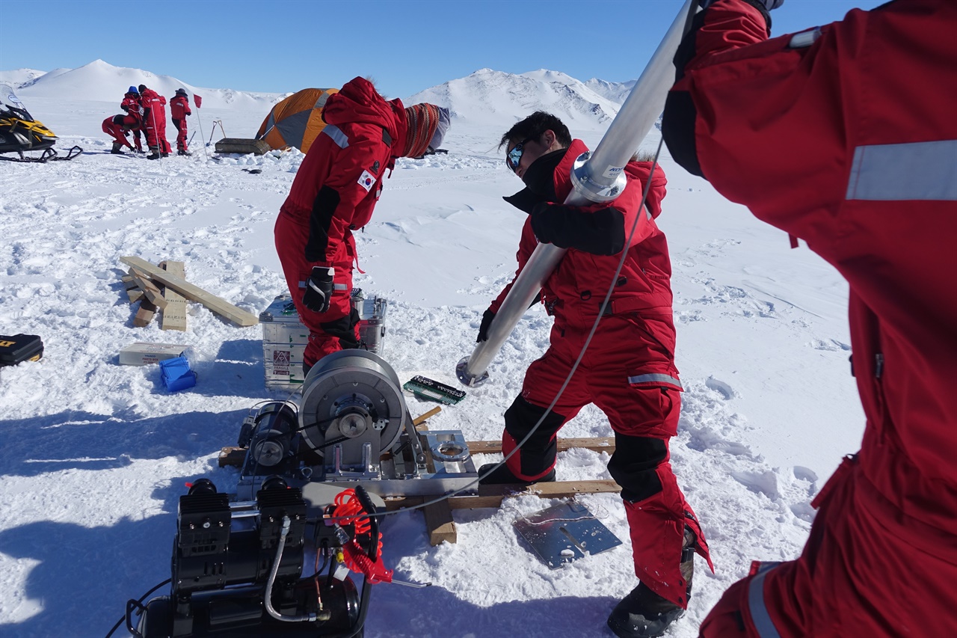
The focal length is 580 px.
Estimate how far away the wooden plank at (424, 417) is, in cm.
401.6
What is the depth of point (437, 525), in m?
2.925
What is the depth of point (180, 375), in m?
4.211
